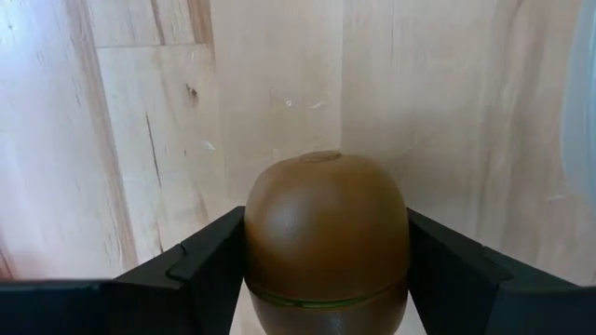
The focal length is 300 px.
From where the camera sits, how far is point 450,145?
102 mm

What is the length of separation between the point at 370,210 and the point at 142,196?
89mm

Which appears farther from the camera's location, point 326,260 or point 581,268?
point 581,268

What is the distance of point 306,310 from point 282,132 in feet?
0.19

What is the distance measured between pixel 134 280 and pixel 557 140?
0.13m

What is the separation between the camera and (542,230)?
10.9cm

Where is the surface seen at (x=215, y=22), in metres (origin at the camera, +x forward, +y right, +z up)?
(0.096, -0.027, 0.047)

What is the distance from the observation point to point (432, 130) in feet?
0.33

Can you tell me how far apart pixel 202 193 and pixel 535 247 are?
0.418ft

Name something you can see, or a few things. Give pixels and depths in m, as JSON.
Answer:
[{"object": "brown kiwi", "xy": [326, 236], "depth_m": 0.078}]

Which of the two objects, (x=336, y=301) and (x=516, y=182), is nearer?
(x=336, y=301)

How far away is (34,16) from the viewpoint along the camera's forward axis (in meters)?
0.10

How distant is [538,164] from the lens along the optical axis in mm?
102

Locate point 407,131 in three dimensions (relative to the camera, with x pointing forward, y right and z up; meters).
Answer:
(0.102, 0.036, 0.013)

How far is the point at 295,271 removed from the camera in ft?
0.26

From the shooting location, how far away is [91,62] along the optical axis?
4.06 inches

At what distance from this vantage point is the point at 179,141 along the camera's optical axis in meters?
0.11
